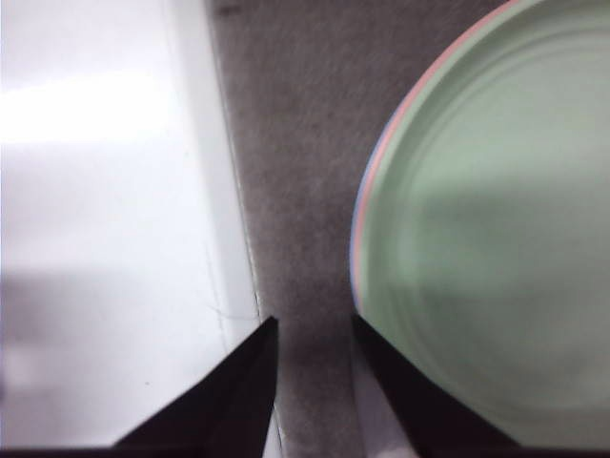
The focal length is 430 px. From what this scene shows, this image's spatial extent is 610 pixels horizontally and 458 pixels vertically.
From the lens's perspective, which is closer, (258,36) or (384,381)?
(384,381)

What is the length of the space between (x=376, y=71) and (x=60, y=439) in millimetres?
216

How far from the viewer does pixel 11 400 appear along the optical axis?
0.191 metres

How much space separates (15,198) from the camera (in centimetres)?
17.8

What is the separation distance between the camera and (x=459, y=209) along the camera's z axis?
0.628 ft

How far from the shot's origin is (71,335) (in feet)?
0.621

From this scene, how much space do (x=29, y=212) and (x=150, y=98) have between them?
0.227 feet

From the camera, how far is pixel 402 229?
184 mm

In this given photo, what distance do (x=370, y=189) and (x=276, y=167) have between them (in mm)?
44

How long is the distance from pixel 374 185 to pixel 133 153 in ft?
0.328

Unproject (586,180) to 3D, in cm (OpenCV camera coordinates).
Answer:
(12.2, -2.1, 19.3)

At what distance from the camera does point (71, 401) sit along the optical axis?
19.4cm

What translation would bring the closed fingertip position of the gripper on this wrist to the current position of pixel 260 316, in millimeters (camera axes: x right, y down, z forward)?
(-25, 11, 72)

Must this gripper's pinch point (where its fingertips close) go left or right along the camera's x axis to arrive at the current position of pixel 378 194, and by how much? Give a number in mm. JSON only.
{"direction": "right", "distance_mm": 25}

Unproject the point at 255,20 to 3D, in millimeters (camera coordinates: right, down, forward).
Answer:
(-23, -84, 175)

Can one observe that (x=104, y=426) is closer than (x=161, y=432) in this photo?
No

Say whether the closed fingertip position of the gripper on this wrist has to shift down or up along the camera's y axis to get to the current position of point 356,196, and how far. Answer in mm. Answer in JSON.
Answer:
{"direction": "up", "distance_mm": 44}

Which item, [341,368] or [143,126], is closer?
[143,126]

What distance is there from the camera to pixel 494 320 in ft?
0.641

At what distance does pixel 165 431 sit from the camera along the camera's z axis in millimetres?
70

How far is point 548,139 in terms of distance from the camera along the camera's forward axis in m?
0.186

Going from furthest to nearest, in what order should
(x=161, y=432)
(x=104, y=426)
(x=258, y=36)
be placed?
(x=104, y=426)
(x=258, y=36)
(x=161, y=432)

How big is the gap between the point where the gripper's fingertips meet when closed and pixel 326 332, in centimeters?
7.9

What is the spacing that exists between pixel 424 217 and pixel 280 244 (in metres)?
0.064

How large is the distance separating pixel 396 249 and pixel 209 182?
85 millimetres

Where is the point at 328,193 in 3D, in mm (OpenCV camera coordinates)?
(7, -15, 190)

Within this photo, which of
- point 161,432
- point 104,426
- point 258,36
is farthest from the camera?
point 104,426
